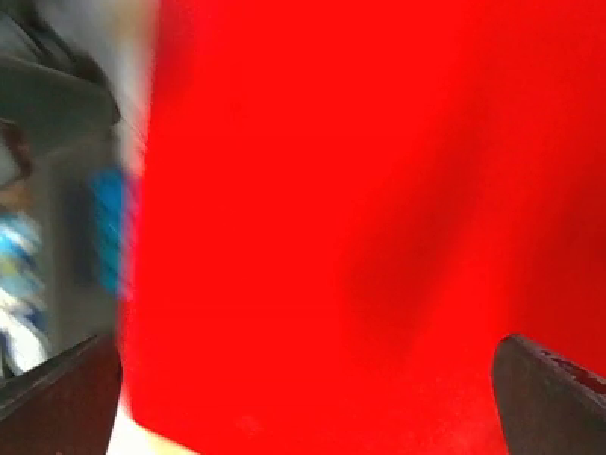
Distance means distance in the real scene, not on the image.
**Report the point-to-point distance between the spot at 350,175 and the spot at 308,335. Roughly is fine. Don't use digits.**
Fifty-three millimetres.

**Tell me whether the spot at 556,287 is closer to the camera than the spot at 373,23.**
Yes.

**I want to know how far the spot at 84,120 is from the spot at 556,287. Roughly is fine. Don't use digits.**
One hundred seventy-two millimetres.

